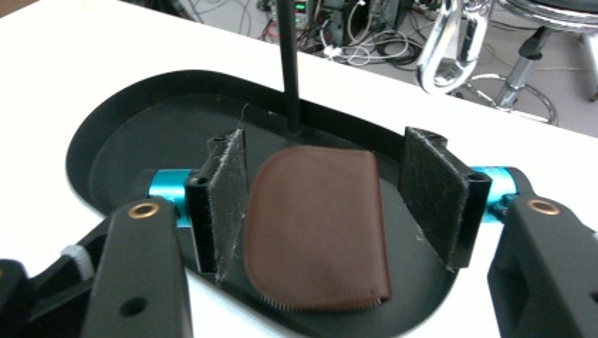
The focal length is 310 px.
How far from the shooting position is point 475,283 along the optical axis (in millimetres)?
189

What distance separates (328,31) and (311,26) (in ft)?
0.29

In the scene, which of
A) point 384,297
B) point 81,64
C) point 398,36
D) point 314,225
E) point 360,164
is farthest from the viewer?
point 398,36

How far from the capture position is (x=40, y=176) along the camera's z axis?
0.822ft

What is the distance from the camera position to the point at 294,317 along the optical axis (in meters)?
0.17

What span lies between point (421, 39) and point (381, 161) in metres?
1.52

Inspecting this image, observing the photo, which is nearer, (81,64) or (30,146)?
(30,146)

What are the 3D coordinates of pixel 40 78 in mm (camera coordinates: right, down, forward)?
(-282, -98, 335)

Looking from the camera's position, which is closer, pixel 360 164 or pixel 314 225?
pixel 314 225

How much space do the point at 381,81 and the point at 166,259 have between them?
1.021 ft

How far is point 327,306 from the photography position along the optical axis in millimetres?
158

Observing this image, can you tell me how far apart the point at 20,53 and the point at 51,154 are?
20.5 cm

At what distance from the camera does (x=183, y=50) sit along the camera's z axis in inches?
13.93

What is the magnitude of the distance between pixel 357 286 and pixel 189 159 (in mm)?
166

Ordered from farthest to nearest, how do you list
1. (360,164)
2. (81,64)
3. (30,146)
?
(81,64) > (30,146) > (360,164)

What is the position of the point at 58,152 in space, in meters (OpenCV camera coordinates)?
(-0.208, -0.014, 0.265)

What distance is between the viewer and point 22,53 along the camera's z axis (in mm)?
370

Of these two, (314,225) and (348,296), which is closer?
(348,296)

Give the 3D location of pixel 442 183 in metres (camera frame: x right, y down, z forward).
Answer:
(0.041, 0.004, 0.088)

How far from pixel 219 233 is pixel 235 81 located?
22.2 cm

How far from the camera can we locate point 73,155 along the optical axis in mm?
238

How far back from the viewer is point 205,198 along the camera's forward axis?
7.9 cm

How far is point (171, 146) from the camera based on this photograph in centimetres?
26.3
